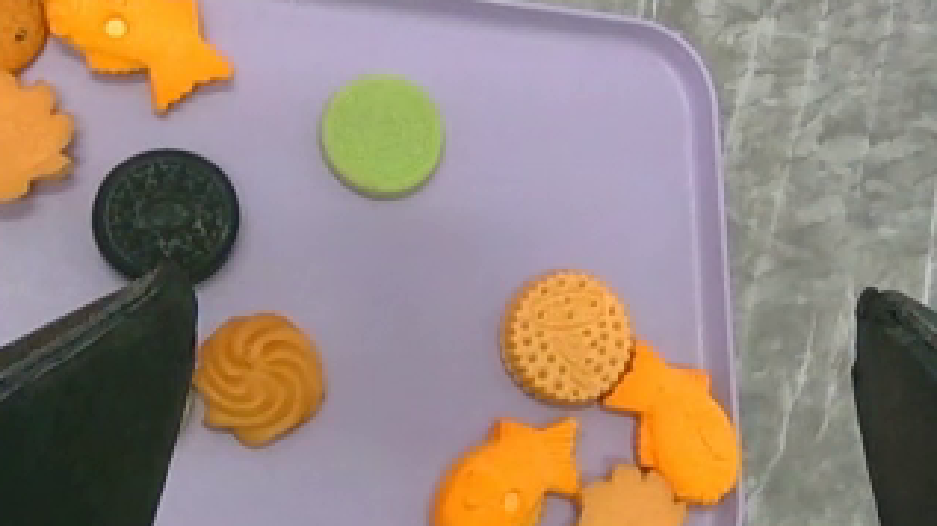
Q: Which direction, right or left, gets the purple tray seen at (x=580, y=164) over to the green cookie?
A: left
Q: Is the green cookie narrow enough for the jaws at an opening of 9.5 centimeters? Return a boolean.
A: true
